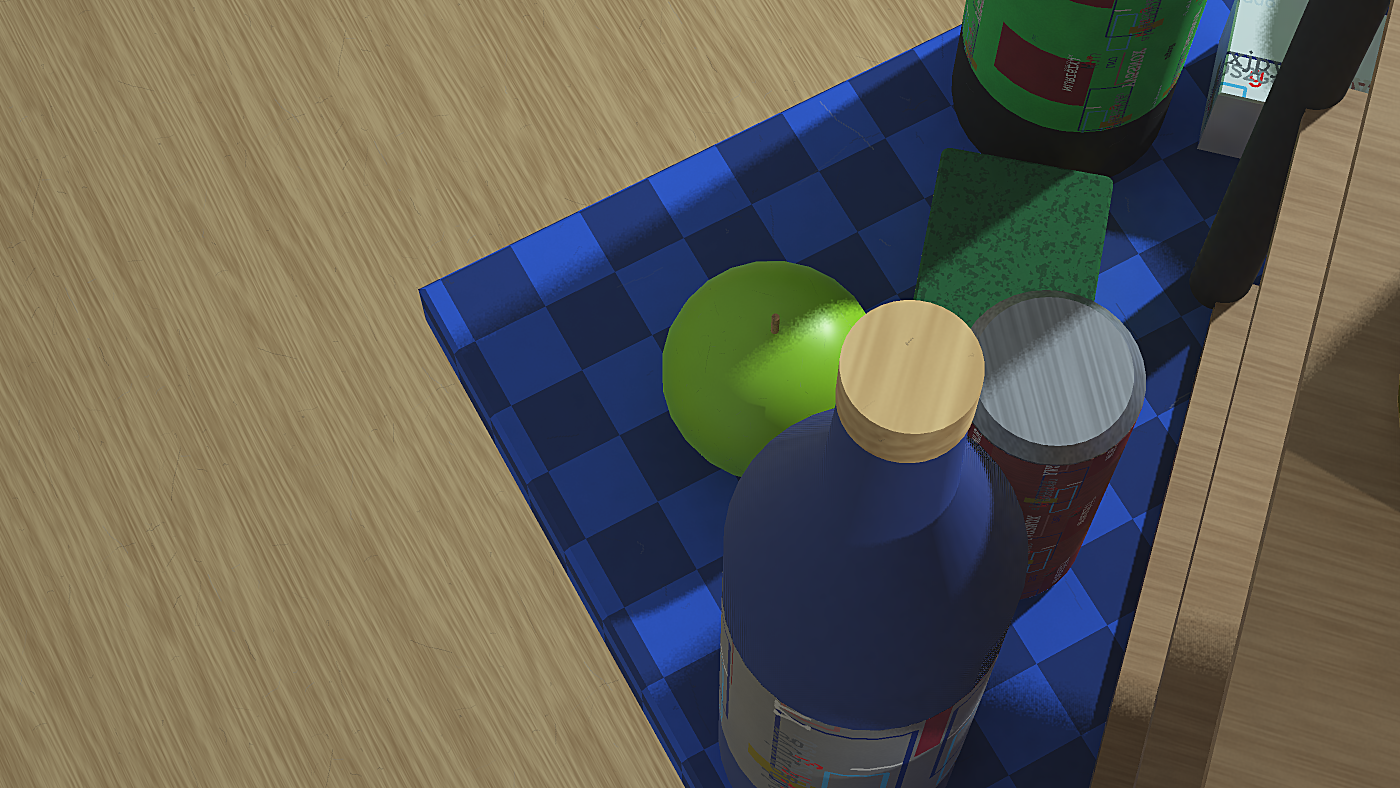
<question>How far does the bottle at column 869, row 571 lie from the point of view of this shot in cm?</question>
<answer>57.6 cm</answer>
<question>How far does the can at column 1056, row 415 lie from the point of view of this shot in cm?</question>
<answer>69.0 cm</answer>
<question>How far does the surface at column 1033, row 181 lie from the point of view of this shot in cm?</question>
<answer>83.0 cm</answer>
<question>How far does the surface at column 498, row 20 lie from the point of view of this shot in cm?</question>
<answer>184.7 cm</answer>
